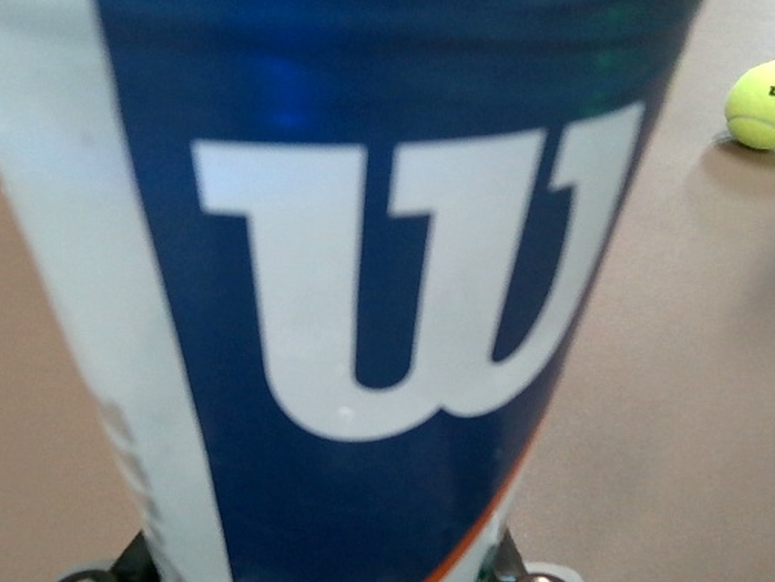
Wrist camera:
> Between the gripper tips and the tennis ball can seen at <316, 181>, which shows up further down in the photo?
The gripper tips.
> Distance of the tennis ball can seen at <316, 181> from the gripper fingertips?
131 mm.
